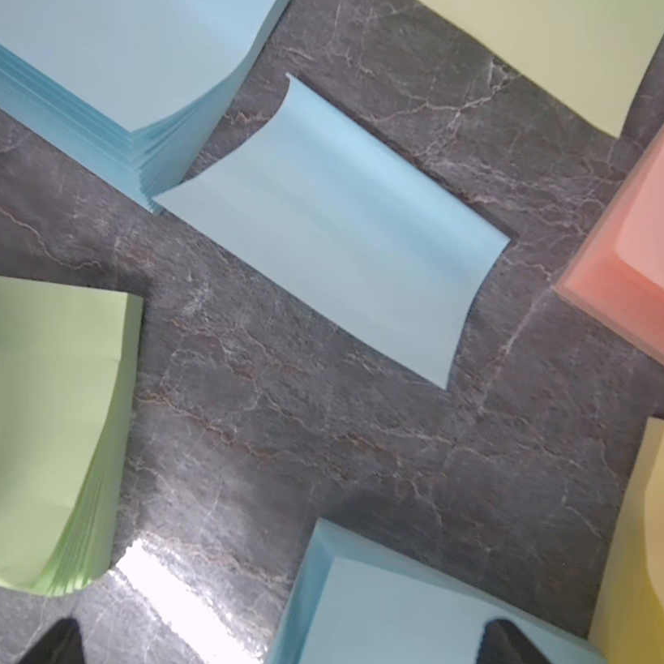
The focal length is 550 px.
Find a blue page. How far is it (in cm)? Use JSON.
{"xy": [314, 200], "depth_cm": 16.0}
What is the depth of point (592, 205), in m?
0.158
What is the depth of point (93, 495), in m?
0.158
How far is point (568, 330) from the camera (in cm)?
15.6
